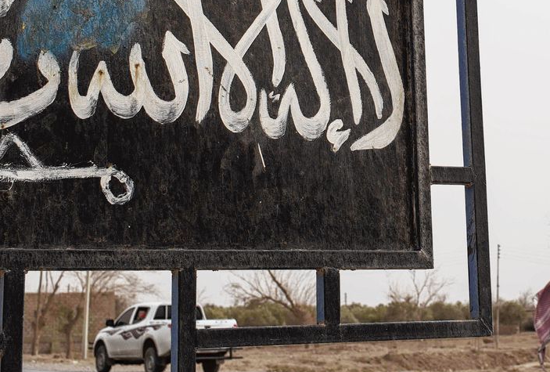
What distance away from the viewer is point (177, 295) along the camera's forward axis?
146 inches

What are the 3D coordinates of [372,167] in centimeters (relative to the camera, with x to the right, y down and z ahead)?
(39, -8, 410)

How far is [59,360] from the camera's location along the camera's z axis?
122 ft

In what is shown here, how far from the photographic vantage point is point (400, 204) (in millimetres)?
4138

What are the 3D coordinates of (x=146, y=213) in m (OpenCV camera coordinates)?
(-0.46, 0.10, 3.65)

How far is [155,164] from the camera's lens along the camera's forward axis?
12.1 ft

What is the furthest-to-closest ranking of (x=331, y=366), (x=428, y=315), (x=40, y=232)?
(x=428, y=315)
(x=331, y=366)
(x=40, y=232)

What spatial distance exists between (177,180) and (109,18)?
0.63 meters

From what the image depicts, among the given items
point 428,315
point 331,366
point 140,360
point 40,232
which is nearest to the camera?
point 40,232

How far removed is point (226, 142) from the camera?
12.6ft

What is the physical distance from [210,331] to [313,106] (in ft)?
3.14

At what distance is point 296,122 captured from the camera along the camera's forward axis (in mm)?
3957

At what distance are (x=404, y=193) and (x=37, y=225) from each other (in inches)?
58.7

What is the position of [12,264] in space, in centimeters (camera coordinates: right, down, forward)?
(-87, 26, 342)

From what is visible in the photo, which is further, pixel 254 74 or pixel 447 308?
pixel 447 308

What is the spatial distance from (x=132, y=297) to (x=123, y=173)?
6288 cm

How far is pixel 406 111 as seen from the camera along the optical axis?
4210mm

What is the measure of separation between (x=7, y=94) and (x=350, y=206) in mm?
1381

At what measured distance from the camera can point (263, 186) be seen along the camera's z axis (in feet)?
12.7

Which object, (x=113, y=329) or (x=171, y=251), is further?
(x=113, y=329)

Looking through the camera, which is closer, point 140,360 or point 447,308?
point 140,360

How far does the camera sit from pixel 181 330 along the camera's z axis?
3687 mm

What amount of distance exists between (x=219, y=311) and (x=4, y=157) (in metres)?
62.6
